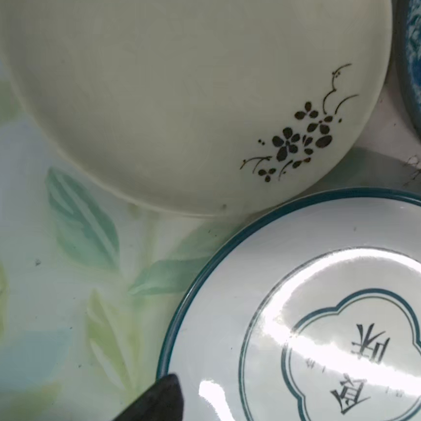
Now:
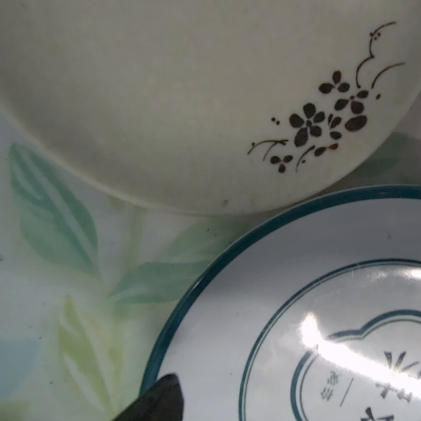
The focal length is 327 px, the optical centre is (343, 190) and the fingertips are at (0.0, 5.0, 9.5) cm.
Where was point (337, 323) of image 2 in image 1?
[316, 302]
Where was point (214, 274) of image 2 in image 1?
[215, 265]
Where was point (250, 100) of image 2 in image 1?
[240, 127]
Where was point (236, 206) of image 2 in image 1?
[232, 209]
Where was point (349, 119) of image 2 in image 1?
[318, 138]
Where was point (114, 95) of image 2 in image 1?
[134, 127]
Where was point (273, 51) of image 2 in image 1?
[257, 89]
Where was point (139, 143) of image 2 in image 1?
[154, 163]
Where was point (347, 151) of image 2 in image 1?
[317, 163]
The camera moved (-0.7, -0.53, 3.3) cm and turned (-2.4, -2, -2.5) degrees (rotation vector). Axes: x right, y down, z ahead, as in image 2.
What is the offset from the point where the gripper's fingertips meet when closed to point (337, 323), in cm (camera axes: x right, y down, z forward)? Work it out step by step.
Match in image 1: (316, 302)
Lens distortion: small
Without the rotation = (316, 302) rotated by (2.4, 2, 2.5) degrees = (323, 286)
Parallax in y = 286 - 323 = -37 px
Pixels from centre = 286 - 190 = 96 px
Depth = (focal length * move down - pixels from centre * move ahead) / parallax = (327 * (-0.53) - 96 * 3.3) / (-37) = (-173.31 - 316.8) / (-37) = -490.11 / (-37) = 13.2 cm
Right of the camera ~ -0.2 cm
Down from the camera ~ 5.0 cm
From the fingertips = (right, down, depth) - fingertips = (-0.2, 5.0, 13.2) - (0.0, 5.0, 9.5) = (-0.2, 0.0, 3.7) cm
Is that point where the fingertips would close? no
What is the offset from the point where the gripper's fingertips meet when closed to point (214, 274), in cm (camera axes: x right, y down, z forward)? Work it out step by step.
Match in image 1: (215, 265)
Lens distortion: small
Without the rotation = (215, 265) rotated by (2.4, 2, 2.5) degrees = (226, 245)
Parallax in y = 245 - 274 = -29 px
Pixels from centre = 245 - 190 = 55 px
Depth = (focal length * move down - pixels from centre * move ahead) / parallax = (327 * (-0.53) - 55 * 3.3) / (-29) = (-173.31 - 181.5) / (-29) = -354.81 / (-29) = 12.2 cm
Right of the camera ~ -4.8 cm
Down from the camera ~ 2.9 cm
From the fingertips = (right, down, depth) - fingertips = (-4.8, 2.9, 12.2) - (0.0, 5.0, 9.5) = (-4.8, -2.1, 2.7) cm
Is that point where the fingertips would close? no
